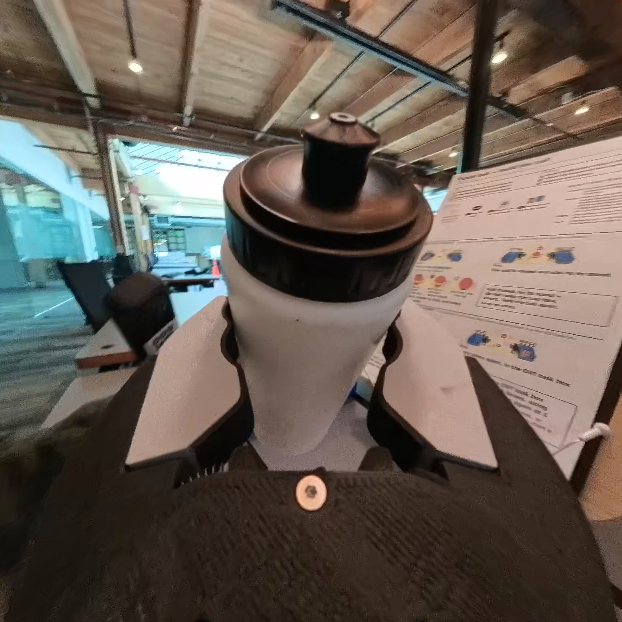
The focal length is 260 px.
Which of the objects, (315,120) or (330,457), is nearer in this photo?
(330,457)

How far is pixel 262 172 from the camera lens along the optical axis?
75 millimetres

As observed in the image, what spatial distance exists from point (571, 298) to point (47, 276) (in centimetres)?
672.5

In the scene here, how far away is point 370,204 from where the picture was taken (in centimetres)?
7.2

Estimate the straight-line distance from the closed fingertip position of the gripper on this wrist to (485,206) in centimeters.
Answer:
44.1

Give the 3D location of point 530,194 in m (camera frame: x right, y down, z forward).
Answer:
(0.324, -0.173, 0.386)

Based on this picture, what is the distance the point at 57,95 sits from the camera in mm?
3656

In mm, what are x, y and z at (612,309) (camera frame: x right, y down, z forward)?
(307, -1, 266)

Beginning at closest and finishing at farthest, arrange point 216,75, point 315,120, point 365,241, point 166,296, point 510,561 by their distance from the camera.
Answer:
1. point 510,561
2. point 365,241
3. point 166,296
4. point 216,75
5. point 315,120

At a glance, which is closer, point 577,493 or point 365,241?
point 365,241

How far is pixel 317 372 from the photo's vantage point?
3.87 inches

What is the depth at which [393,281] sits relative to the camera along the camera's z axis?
0.076 metres

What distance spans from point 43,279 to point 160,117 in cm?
349.3

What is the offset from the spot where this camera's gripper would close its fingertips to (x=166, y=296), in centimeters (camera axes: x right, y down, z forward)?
(-12.1, -0.4, 7.3)

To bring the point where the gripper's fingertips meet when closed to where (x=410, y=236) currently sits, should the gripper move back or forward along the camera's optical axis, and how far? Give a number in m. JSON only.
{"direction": "back", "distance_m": 0.073}

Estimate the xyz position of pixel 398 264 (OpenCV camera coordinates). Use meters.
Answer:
(0.024, -0.013, 0.072)

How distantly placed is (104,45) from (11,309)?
4.042 meters

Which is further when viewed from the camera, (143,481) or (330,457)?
(330,457)

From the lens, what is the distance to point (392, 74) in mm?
3571

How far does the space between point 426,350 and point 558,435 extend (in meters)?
0.290

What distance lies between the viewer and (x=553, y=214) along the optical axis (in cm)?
34.7

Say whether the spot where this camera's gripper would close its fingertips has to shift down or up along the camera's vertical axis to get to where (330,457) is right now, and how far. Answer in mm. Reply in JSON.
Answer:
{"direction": "down", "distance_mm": 243}

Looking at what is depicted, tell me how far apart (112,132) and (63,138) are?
1.271 m

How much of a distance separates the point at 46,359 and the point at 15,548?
330.9 centimetres

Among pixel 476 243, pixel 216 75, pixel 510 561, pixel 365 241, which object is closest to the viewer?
pixel 510 561

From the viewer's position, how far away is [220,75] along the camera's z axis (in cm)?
363.2

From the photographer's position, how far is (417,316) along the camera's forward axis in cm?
10.7
